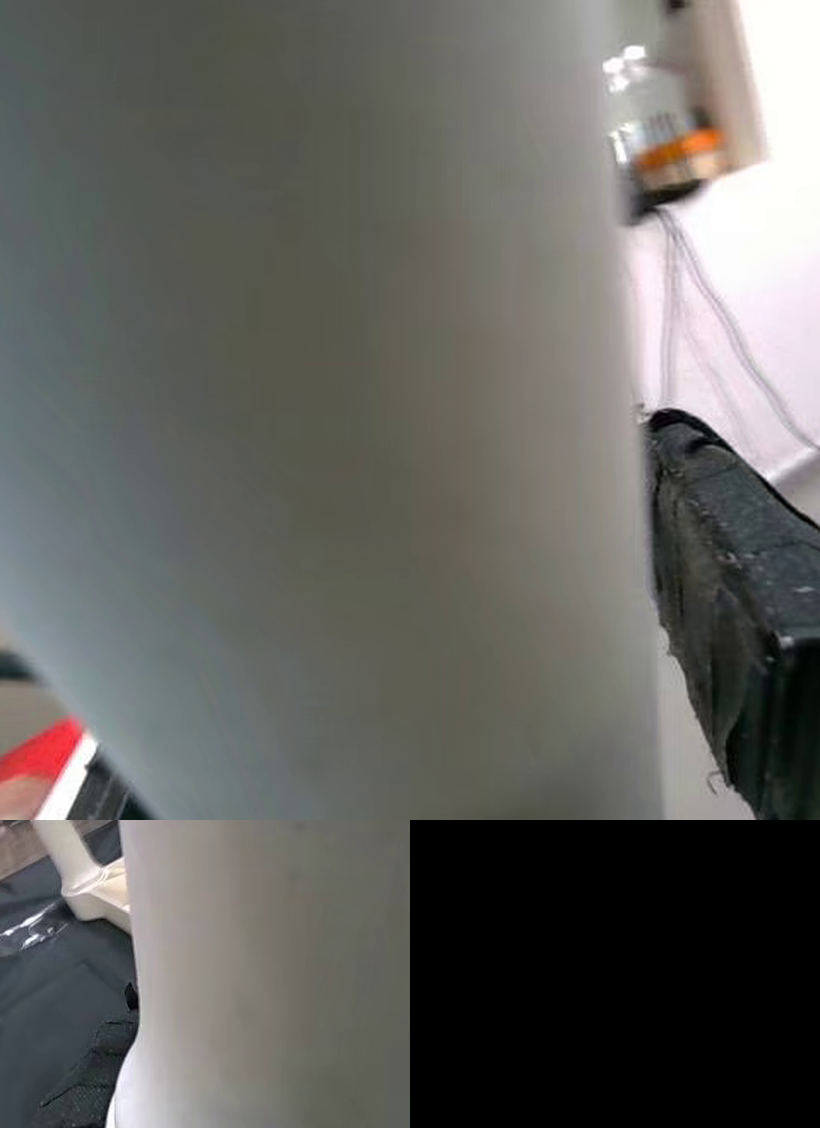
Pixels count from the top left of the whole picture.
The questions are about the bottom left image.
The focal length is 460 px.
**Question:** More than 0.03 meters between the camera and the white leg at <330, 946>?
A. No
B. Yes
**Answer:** B

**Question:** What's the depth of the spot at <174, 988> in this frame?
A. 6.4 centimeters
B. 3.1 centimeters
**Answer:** A

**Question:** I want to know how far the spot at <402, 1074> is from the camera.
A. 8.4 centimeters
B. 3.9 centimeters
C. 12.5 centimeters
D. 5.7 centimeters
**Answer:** D

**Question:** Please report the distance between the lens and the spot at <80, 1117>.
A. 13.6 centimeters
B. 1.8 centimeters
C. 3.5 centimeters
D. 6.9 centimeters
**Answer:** D

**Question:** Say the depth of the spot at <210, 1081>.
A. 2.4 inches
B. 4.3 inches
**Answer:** A

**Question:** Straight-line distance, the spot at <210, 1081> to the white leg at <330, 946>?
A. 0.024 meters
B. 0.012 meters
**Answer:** A

